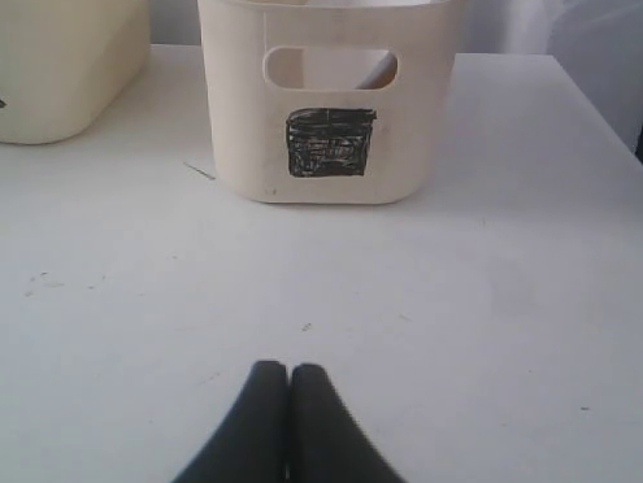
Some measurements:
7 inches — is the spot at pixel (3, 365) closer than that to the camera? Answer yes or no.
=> No.
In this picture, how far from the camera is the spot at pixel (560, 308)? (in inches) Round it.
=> Roughly 15 inches.
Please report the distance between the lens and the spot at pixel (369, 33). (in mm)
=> Roughly 373 millimetres.
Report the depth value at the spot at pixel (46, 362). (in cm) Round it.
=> Roughly 34 centimetres.
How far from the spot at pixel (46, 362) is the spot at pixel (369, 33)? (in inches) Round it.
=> Roughly 10 inches.
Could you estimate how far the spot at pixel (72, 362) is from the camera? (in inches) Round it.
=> Roughly 14 inches.
